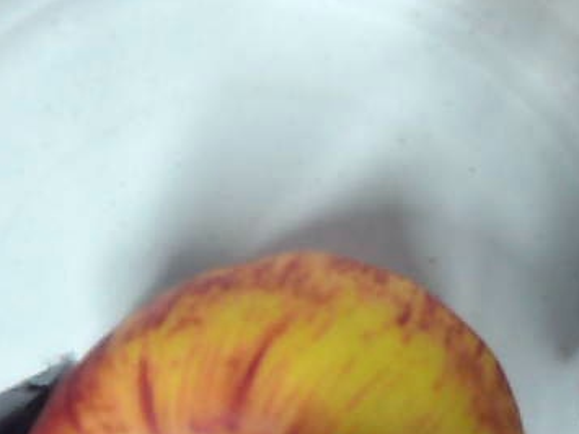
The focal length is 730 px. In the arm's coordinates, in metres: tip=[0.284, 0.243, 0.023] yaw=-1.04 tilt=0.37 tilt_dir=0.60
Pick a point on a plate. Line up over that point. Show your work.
Plate: at (105, 75)
Going straight down, the gripper lands at: (336, 382)
Offset right in the image ≈ -0.044 m
Offset up in the image ≈ 0.056 m
Image right, in the arm's axes = (cos(yaw), sin(yaw)) = (cos(-1.04), sin(-1.04)) = (0.506, -0.862)
Image up, in the arm's axes = (-sin(yaw), cos(yaw)) = (0.862, 0.506)
Move = offset right * image right + offset up * image up = -0.044 * (0.506, -0.862) + 0.056 * (0.862, 0.506) = (0.026, 0.066) m
Goal = tip + move = (0.284, 0.243) + (0.026, 0.066) = (0.310, 0.309) m
Distance to move = sqrt(0.026^2 + 0.066^2) = 0.071 m
Lined up before the move (within 0.02 m)? 0.071 >= 0.02, so no
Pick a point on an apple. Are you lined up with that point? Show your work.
Apple: at (297, 418)
Going straight down, the gripper lands at: (336, 382)
Offset right in the image ≈ -0.003 m
Offset up in the image ≈ 0.007 m (as if seen from straight overhead; perspective puts the point's pixel below the landing spot)
Image right, in the arm's axes = (cos(yaw), sin(yaw)) = (cos(-1.04), sin(-1.04)) = (0.506, -0.862)
Image up, in the arm's axes = (-sin(yaw), cos(yaw)) = (0.862, 0.506)
Move = offset right * image right + offset up * image up = -0.003 * (0.506, -0.862) + 0.007 * (0.862, 0.506) = (0.005, 0.006) m
Goal = tip + move = (0.284, 0.243) + (0.005, 0.006) = (0.289, 0.249) m
Distance to move = sqrt(0.005^2 + 0.006^2) = 0.008 m
Lined up (within 0.02 m)? 0.008 < 0.02, so yes
